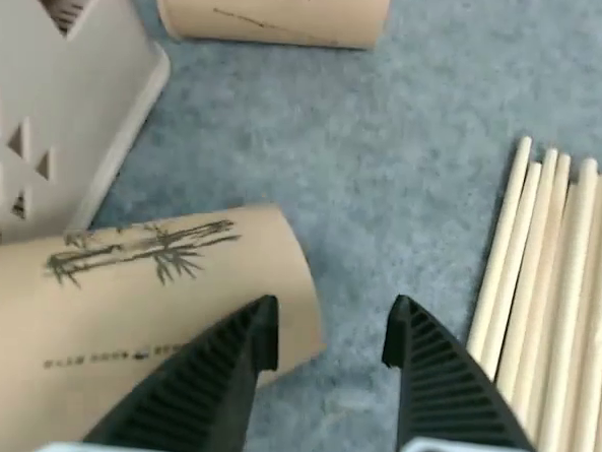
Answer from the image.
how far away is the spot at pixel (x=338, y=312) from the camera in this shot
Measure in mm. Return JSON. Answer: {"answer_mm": 172}
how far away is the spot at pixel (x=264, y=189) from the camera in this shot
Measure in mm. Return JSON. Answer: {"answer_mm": 188}
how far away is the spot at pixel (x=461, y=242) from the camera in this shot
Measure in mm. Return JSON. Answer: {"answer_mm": 178}
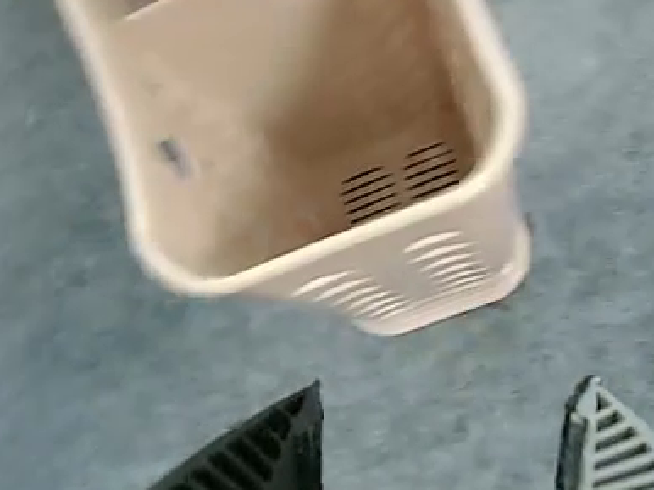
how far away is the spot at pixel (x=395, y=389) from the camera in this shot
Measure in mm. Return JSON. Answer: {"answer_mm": 276}
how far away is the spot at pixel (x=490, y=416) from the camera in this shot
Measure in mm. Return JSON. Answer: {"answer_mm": 267}
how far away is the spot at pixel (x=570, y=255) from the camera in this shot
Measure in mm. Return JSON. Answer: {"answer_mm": 270}
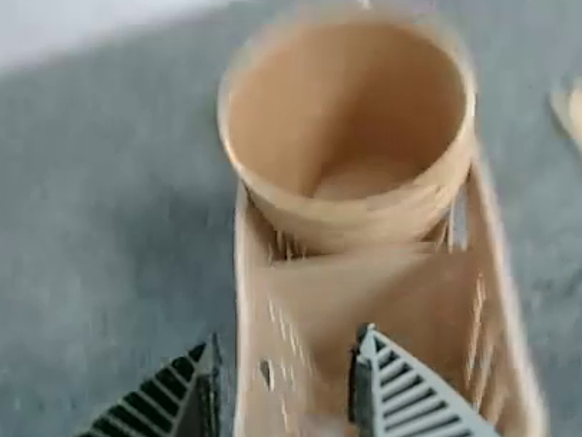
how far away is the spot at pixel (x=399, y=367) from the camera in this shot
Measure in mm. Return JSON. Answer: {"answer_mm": 119}
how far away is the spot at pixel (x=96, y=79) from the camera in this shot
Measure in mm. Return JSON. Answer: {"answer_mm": 431}
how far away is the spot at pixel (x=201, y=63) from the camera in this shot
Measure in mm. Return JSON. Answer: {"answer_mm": 420}
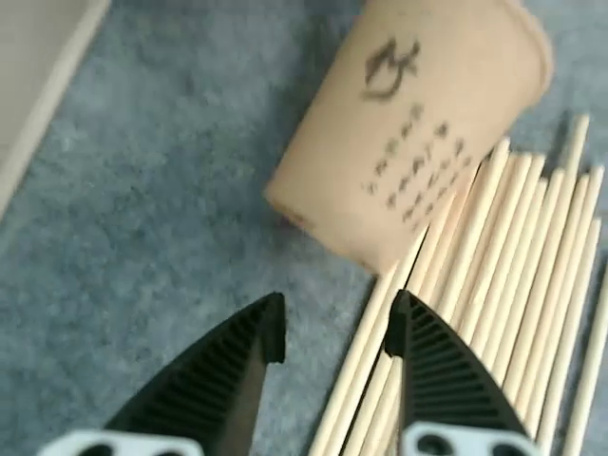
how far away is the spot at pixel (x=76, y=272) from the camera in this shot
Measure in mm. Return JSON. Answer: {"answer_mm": 178}
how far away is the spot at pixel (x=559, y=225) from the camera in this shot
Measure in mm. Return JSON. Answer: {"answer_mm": 201}
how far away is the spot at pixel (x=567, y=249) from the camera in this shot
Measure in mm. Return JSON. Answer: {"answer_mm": 198}
